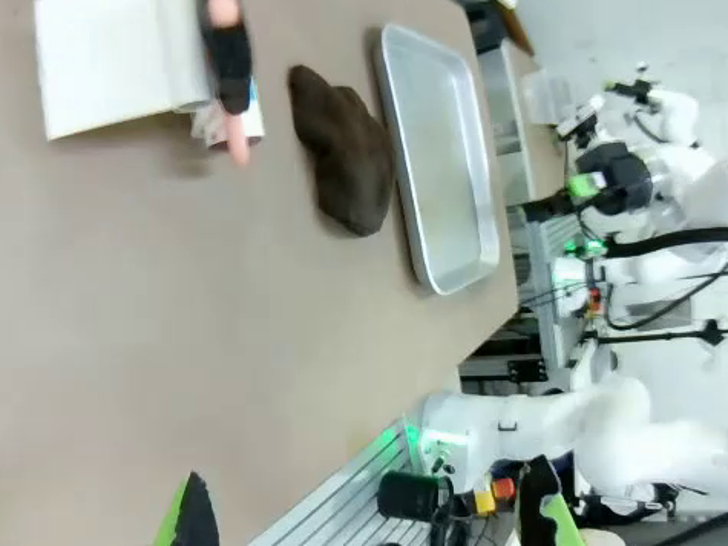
Prompt: Is the camera closer to the tray seen at (443,158) than to the spot at pixel (279,474)?
A: No
B: Yes
Response: A

Prompt: Say the depth of the table seen at (13,309).
A: 2.7 inches
B: 5.5 inches
C: 11.1 inches
Response: C

Prompt: Is the cloth seen at (348,158) farther from the camera than the spot at pixel (570,437)?
A: No
B: Yes
Response: A

